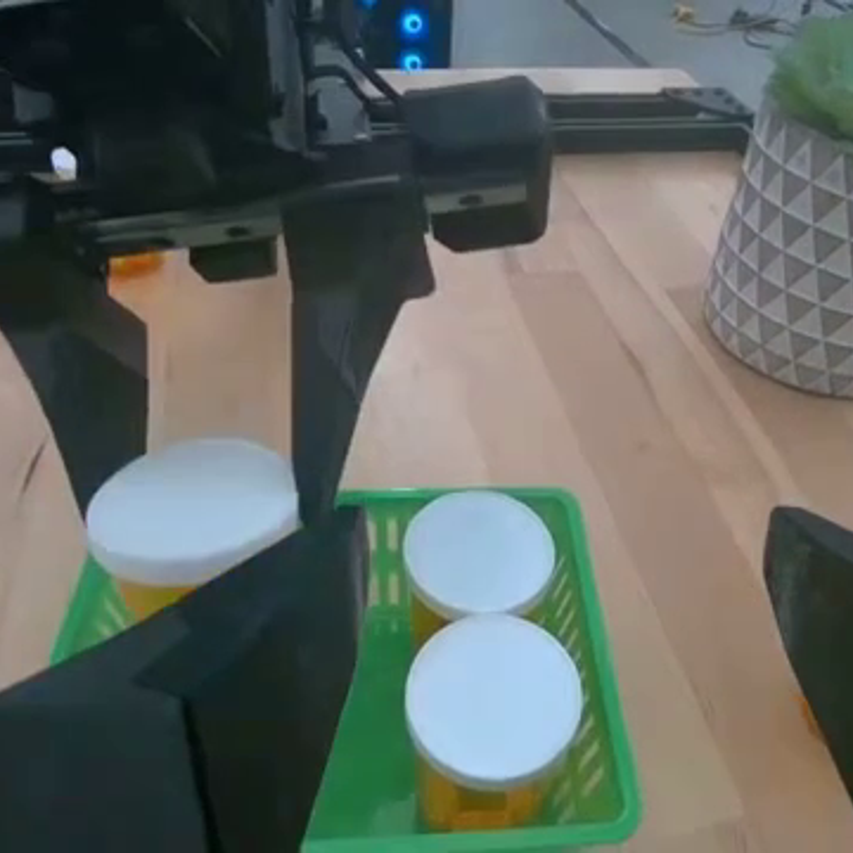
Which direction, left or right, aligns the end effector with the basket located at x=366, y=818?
I'm going with left.
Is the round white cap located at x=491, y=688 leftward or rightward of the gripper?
left
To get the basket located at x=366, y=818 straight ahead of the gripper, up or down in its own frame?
It's down.
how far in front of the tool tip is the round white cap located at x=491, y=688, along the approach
62 millimetres more.
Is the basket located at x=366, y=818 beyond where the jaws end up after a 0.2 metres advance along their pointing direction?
no
